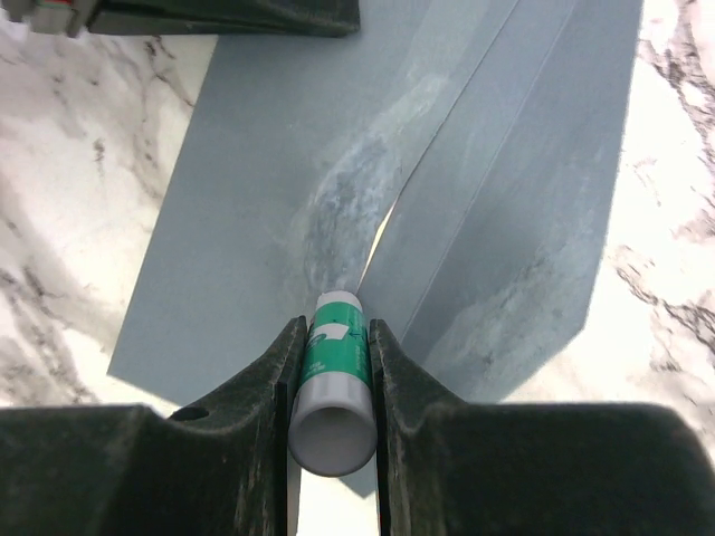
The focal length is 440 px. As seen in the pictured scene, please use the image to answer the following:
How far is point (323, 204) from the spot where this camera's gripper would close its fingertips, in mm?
50

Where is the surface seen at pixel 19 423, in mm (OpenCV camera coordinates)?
(-26, 12, 33)

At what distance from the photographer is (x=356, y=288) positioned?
6.95 inches

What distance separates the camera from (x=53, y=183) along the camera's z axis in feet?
0.581

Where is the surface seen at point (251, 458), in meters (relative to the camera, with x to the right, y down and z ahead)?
(-0.016, 0.028, 0.064)

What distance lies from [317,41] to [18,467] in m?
0.157

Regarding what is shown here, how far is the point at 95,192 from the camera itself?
177 millimetres

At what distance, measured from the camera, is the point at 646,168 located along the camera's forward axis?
15.9 cm

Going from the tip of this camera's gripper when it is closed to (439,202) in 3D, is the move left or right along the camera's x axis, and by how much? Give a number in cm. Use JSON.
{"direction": "right", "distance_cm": 3.6}

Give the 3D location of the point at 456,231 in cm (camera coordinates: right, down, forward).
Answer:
(3.7, -1.5, 16.8)

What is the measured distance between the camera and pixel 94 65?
164 millimetres

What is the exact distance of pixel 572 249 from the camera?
16.8 centimetres

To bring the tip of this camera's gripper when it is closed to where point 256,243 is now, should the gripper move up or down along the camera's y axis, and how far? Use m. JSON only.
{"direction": "up", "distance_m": 0.030}

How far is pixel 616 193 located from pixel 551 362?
0.233 feet

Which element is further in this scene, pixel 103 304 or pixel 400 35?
pixel 103 304

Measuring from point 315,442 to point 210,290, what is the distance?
0.342 ft

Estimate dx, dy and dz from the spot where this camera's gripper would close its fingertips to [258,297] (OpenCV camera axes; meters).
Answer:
(-0.036, -0.009, 0.032)

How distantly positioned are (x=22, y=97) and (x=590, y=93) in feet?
0.702

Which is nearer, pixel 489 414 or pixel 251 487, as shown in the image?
pixel 489 414

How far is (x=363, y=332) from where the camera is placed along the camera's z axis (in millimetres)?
135

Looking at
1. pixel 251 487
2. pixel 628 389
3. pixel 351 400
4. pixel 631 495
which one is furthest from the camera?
pixel 628 389

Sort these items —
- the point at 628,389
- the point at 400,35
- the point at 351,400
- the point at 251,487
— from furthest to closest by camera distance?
the point at 628,389
the point at 400,35
the point at 351,400
the point at 251,487

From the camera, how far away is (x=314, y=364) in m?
0.111

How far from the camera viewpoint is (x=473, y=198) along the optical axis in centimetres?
16.5

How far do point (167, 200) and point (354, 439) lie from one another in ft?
0.415

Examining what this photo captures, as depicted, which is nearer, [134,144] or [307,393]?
[307,393]

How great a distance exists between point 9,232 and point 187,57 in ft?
0.355
